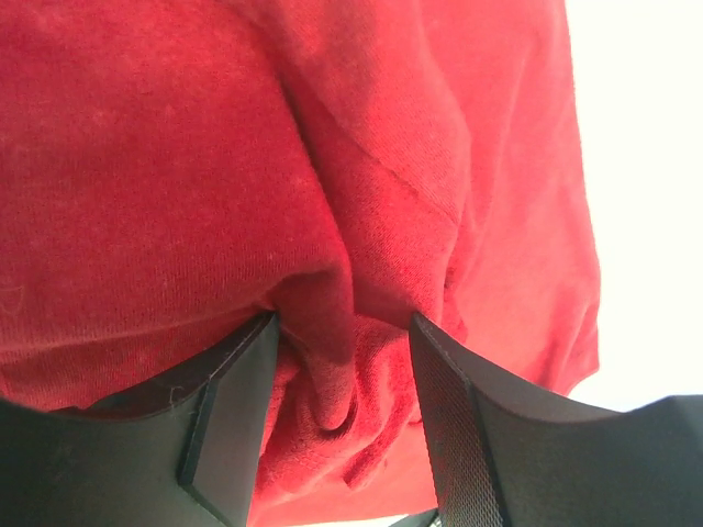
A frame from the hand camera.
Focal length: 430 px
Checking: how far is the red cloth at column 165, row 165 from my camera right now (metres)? 0.101 metres
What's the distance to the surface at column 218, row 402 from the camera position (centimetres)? 8.4 centimetres
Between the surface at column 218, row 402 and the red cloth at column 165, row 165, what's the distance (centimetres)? 5.6 centimetres
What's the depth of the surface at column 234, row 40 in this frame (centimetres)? 9.9 centimetres
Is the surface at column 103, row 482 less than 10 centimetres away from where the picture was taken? yes
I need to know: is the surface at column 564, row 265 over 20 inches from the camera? no
